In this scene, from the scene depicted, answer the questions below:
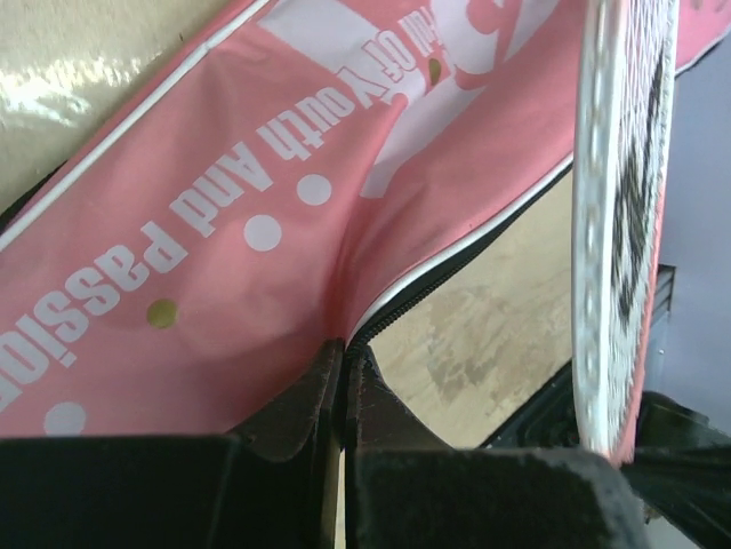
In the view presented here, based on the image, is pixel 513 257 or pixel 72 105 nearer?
pixel 72 105

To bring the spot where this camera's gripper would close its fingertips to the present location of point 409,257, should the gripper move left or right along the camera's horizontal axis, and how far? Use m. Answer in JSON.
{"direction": "right", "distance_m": 0.020}

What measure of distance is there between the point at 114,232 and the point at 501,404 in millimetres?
376

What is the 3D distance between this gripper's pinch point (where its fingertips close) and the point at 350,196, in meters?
0.06

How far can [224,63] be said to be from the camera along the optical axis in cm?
17.6

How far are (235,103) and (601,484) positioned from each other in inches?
6.93

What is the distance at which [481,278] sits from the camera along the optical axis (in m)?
0.36

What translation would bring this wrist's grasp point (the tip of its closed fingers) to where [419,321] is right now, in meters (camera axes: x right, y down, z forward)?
(0.042, 0.007, 0.172)

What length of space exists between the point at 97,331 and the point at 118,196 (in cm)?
4.6

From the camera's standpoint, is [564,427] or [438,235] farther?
[564,427]

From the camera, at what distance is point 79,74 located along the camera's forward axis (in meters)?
0.16

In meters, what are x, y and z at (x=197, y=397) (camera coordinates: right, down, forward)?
(-0.057, 0.038, 0.143)

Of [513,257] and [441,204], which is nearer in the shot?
[441,204]

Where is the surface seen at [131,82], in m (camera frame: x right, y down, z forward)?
(-0.095, -0.077, 0.174)

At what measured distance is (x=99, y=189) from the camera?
0.498 feet

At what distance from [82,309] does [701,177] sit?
0.68m

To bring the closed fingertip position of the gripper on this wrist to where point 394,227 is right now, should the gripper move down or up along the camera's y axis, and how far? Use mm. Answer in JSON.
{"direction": "up", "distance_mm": 41}

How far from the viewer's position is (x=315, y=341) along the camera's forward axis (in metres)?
0.15

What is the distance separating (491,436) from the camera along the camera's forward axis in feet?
1.43

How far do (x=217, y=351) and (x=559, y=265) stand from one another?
0.37 m

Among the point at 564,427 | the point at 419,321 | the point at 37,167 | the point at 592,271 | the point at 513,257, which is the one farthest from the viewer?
the point at 564,427

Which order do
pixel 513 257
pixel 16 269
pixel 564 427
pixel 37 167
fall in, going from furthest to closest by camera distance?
pixel 564 427
pixel 513 257
pixel 37 167
pixel 16 269

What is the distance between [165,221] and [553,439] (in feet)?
1.53

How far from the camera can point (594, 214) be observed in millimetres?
102

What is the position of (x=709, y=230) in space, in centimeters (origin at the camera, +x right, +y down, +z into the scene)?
(45.3, -6.4, 59.2)

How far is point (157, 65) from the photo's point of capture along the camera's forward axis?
0.583 ft

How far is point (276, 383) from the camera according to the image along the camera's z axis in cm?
14.6
